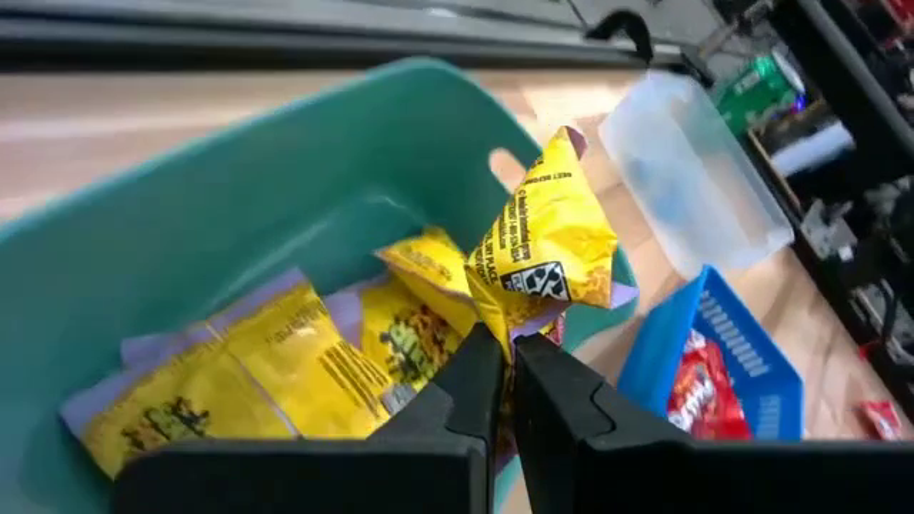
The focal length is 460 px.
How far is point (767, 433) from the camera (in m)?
0.302
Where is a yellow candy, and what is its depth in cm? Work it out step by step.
Location: (547, 256)
Endpoints: (468, 279), (602, 210)
Span in pixels = √((602 − 468)² + (279 − 210)²) = 151 px
Actual span ≈ 3.3 cm
Distance from the camera = focal length × actual span / span in pixels = 460 × 3.3 / 151 = 10.1 cm
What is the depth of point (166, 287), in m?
0.155
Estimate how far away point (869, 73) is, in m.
0.829
